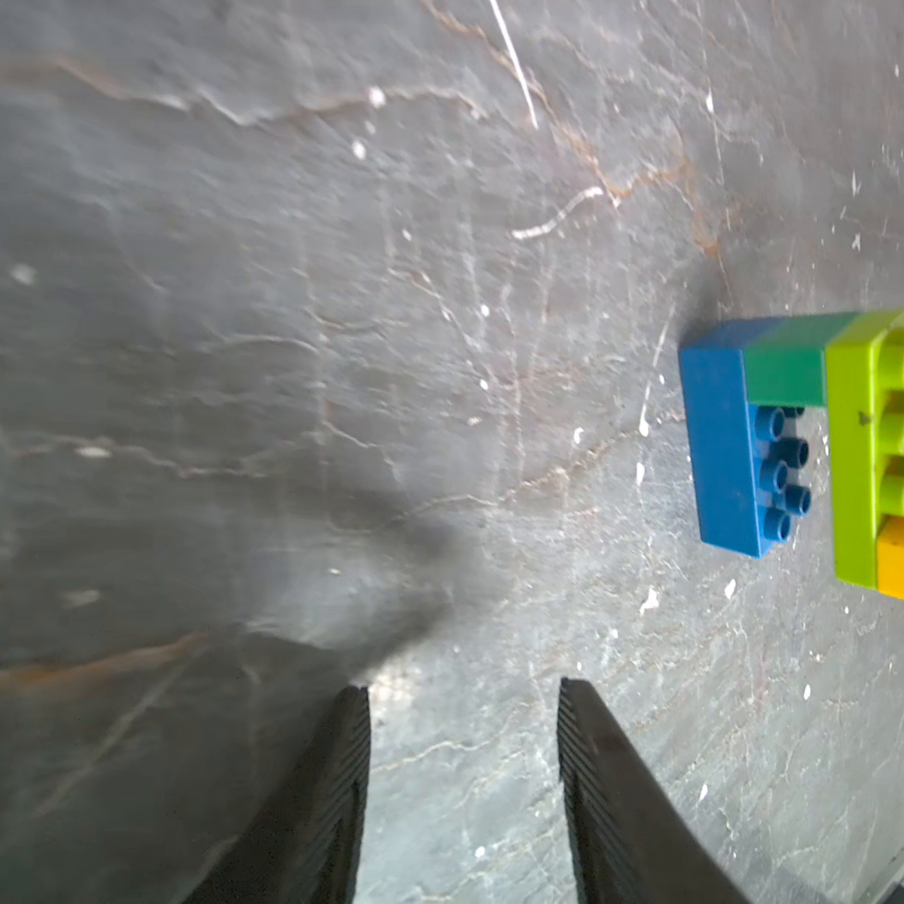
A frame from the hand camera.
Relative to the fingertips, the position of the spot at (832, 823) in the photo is lower.
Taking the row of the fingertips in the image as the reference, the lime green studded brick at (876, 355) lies above it.
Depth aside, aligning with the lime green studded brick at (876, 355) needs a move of 10 cm to the right and 5 cm up.
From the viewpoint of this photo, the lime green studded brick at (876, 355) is 12 cm away.
